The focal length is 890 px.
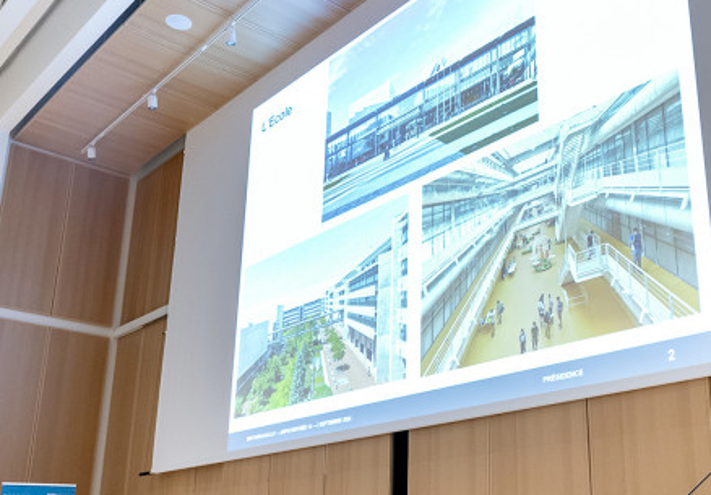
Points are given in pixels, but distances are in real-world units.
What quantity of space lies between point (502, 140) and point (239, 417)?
317cm

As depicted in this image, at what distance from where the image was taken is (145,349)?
9387 millimetres

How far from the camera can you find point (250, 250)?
24.4 ft

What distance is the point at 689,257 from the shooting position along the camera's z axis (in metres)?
4.14

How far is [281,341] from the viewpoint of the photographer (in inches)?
264

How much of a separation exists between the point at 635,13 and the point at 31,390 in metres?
7.34

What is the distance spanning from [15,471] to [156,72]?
4.24 m

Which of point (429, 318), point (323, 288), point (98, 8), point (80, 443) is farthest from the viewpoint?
point (80, 443)

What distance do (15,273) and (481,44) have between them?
6.14 metres

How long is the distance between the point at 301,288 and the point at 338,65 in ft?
5.82

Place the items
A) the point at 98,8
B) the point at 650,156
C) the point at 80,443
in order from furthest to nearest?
the point at 80,443 → the point at 98,8 → the point at 650,156

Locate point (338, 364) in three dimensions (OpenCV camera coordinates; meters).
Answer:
(-0.11, 0.81, 6.11)

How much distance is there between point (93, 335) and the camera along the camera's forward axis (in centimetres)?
1003

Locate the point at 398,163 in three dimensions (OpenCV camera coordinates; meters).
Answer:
(0.30, -0.58, 6.09)

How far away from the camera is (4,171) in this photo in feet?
32.2

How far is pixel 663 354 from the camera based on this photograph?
417cm

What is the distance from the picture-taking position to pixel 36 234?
32.6 feet

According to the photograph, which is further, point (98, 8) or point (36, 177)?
point (36, 177)

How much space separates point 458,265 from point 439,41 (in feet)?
5.44

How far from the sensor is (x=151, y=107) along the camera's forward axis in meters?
8.71

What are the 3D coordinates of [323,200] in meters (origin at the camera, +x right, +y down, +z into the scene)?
(-0.23, -0.35, 6.72)

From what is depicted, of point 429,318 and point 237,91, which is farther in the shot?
point 237,91

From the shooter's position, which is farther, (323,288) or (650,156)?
(323,288)
